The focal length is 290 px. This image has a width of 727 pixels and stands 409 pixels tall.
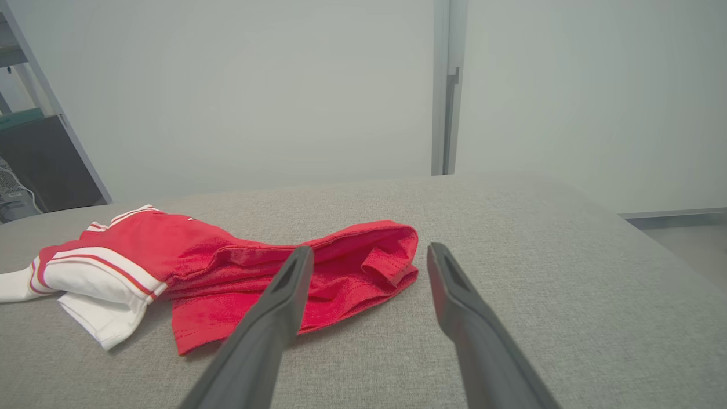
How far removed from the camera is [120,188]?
0.855 metres

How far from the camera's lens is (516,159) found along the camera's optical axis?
793 millimetres

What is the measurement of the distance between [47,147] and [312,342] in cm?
192.2

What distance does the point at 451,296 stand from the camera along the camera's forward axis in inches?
3.17

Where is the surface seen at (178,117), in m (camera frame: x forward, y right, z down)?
(0.757, -0.480, -0.225)

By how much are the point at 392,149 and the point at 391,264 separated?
60.2 centimetres

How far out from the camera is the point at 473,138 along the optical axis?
770mm

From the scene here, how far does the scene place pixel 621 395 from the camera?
16.4cm

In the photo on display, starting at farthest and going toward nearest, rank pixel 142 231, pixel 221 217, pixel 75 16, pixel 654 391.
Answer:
pixel 75 16 > pixel 221 217 > pixel 142 231 > pixel 654 391

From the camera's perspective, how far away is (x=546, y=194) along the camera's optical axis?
0.399 meters

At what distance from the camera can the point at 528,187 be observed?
427mm

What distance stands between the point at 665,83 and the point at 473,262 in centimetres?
85.0

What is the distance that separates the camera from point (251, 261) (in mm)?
232

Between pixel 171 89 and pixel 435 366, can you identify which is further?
pixel 171 89

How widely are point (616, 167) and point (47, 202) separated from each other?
2275 millimetres

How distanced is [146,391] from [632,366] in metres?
0.336

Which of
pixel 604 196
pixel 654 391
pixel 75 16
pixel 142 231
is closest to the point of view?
pixel 654 391

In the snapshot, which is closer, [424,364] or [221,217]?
[424,364]

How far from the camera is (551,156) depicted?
78.7 cm

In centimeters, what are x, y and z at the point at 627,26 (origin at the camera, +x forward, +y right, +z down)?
(64.5, 59.8, -40.3)

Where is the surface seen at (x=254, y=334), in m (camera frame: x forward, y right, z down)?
(0.068, -0.027, 0.032)

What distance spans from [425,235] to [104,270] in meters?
0.305

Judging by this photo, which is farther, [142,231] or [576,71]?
[576,71]
